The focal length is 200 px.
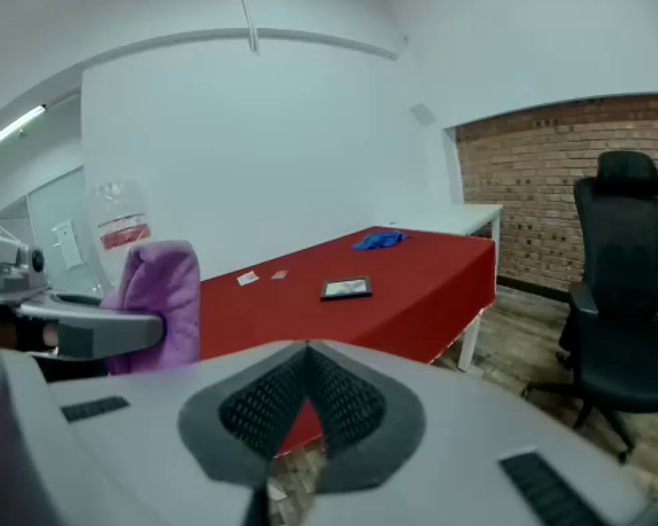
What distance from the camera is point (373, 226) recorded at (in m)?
1.382

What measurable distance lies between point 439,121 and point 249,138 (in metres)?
1.573

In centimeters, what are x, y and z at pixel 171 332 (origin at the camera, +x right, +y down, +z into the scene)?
(-12.3, 5.9, 13.1)

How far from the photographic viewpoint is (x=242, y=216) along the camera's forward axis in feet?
3.203

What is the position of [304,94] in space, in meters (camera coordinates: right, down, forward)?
(-0.125, -1.019, 0.975)

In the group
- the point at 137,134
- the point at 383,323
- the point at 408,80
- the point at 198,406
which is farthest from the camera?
the point at 408,80

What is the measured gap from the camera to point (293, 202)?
3.592 ft

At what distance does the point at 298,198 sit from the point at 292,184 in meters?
0.093

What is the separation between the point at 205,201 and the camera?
34.19 inches

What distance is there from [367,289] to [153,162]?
1.124 metres

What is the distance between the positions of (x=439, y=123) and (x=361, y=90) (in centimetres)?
76.4

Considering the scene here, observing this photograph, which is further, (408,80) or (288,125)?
(408,80)

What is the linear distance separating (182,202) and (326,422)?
1.087 m

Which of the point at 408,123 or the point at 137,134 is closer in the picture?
the point at 137,134

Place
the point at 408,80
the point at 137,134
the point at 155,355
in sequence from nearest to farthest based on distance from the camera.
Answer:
the point at 155,355 < the point at 137,134 < the point at 408,80

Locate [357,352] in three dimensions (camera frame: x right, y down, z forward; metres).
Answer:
(0.015, 0.045, 0.099)

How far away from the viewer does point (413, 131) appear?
1445 millimetres

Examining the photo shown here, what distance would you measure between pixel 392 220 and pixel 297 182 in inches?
30.36

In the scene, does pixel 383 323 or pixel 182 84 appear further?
pixel 182 84

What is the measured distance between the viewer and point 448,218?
1.221 metres

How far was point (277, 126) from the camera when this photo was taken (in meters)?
0.952

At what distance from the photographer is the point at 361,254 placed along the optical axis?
93.1 cm

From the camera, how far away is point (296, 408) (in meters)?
0.100
